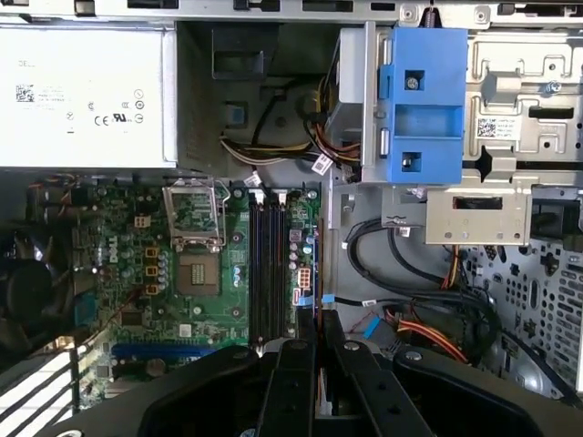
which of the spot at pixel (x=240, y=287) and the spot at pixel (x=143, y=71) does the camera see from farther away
The spot at pixel (x=240, y=287)
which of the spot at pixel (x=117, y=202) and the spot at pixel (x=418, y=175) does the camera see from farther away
The spot at pixel (x=117, y=202)
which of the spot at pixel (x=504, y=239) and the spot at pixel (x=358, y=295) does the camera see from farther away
The spot at pixel (x=358, y=295)
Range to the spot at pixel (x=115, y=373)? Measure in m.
0.357 m
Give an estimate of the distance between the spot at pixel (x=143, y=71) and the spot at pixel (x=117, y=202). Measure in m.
0.182 m
